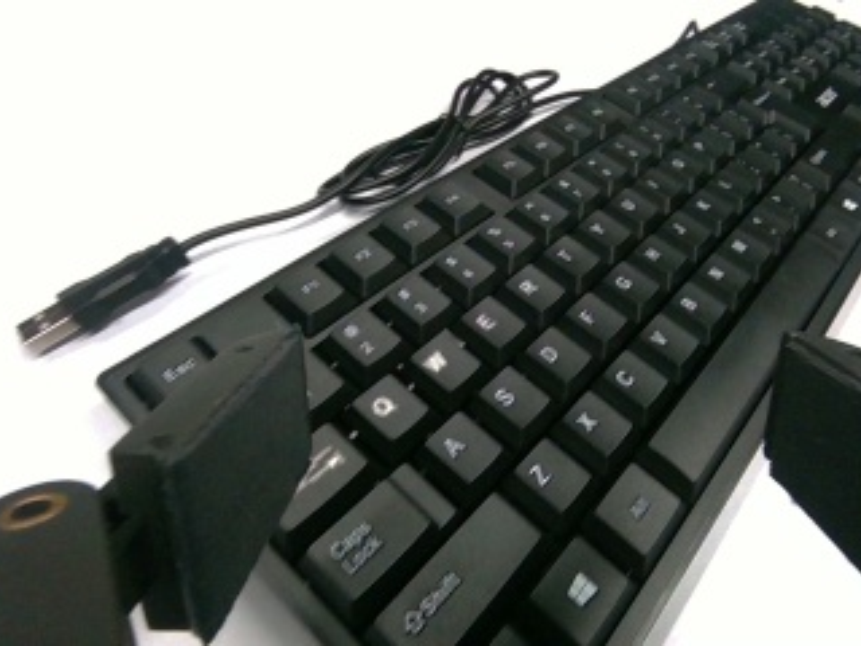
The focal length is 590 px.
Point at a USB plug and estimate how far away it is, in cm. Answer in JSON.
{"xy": [100, 297], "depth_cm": 16.0}
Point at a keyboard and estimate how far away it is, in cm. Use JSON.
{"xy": [544, 316], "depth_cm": 16.7}
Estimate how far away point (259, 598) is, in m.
0.122
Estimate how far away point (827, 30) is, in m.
0.338
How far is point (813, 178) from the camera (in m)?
0.233
